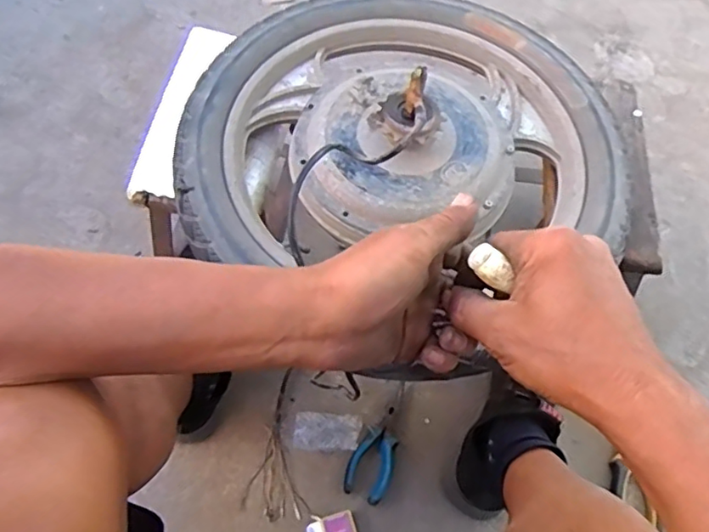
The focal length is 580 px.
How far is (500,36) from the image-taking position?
63.8cm

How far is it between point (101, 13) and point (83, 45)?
6.8 cm

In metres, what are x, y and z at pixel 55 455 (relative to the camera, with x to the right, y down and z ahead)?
(-0.136, 0.086, 0.258)

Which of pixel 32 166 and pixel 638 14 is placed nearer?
pixel 32 166

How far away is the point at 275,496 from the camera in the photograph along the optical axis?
0.70m

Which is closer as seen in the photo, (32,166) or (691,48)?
(32,166)

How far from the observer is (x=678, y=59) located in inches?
42.21

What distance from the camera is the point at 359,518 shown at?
0.69m

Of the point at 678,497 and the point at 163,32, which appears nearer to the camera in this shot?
the point at 678,497

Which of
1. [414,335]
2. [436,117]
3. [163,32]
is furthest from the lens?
[163,32]

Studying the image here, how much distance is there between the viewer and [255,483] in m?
0.70

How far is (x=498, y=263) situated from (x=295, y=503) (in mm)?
498

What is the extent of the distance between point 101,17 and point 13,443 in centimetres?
97.7

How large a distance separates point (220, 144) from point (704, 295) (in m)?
0.75

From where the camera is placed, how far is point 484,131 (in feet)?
1.84

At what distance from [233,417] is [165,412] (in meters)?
0.29

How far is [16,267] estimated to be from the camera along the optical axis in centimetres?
27.4

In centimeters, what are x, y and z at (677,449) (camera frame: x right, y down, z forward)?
(14.1, 8.0, 25.9)

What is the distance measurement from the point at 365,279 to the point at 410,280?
25 millimetres

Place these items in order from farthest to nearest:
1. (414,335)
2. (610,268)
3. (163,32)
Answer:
(163,32), (414,335), (610,268)

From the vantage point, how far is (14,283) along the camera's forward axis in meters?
0.27

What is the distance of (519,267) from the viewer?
0.31m

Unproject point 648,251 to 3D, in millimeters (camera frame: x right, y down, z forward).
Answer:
(297, -14, 596)
